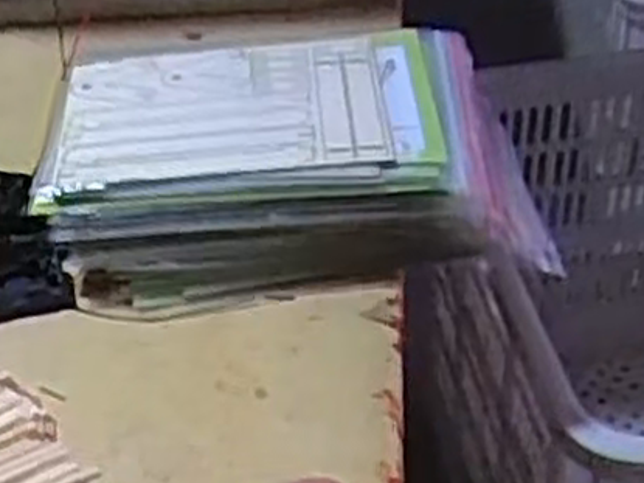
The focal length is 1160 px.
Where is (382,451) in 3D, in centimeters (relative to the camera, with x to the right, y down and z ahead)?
(2.8, 9.8, 54.2)

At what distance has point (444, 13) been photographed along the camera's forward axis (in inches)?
84.54

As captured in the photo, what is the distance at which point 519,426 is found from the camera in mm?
809

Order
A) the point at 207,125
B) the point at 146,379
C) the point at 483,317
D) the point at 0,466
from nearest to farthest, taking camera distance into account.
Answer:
1. the point at 0,466
2. the point at 146,379
3. the point at 207,125
4. the point at 483,317

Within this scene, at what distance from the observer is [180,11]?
862mm

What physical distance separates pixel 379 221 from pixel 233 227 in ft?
0.249

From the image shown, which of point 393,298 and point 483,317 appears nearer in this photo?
point 393,298

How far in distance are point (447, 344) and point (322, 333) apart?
474 millimetres

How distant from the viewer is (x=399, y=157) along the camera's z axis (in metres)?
0.610

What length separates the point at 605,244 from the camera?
1.099 metres

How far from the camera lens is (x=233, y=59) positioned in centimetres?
69.2

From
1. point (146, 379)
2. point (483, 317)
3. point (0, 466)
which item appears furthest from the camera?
point (483, 317)

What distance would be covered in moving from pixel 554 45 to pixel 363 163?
2.012 meters

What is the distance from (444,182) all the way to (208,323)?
14.3cm

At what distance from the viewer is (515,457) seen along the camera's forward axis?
2.745ft

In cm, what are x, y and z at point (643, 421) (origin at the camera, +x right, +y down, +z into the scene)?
(29.3, 16.5, 107.4)

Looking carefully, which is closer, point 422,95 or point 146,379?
point 146,379

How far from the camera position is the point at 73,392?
57.4cm

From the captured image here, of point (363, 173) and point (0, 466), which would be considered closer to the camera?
point (0, 466)

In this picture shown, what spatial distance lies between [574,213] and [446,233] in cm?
46.5

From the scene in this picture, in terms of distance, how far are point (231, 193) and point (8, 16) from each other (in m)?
0.377

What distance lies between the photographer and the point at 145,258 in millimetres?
613

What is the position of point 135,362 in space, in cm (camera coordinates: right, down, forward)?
(-9.6, 6.2, 59.2)
